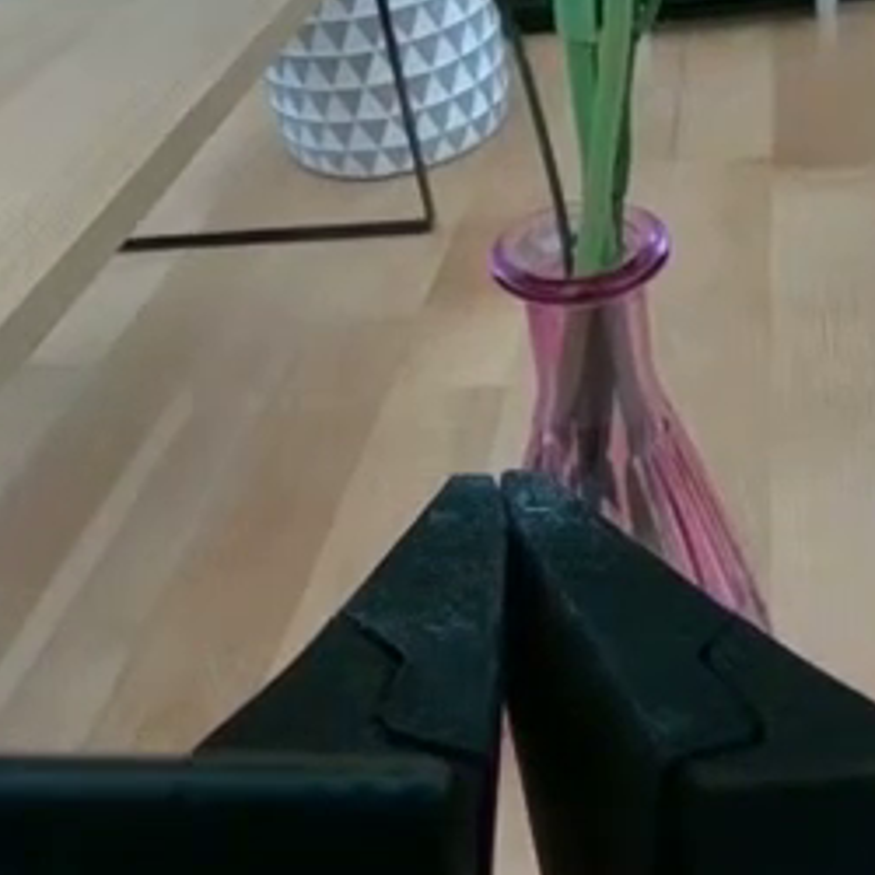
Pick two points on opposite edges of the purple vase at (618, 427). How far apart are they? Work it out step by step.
Actual span ≈ 3.3 cm
Endpoints: (526, 452), (675, 413)
Span in the image = √((675 - 526)² + (452 - 413)²) = 154 px
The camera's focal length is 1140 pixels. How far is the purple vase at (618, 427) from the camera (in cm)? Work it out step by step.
Depth = focal length · actual span / span in the image = 1140 · 3.3 / 154 = 24.4 cm
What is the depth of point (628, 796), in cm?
6.6
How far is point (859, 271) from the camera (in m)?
0.45
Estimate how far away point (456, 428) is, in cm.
42.1
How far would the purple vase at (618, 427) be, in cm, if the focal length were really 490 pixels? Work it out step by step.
Depth = focal length · actual span / span in the image = 490 · 3.3 / 154 = 10.5 cm
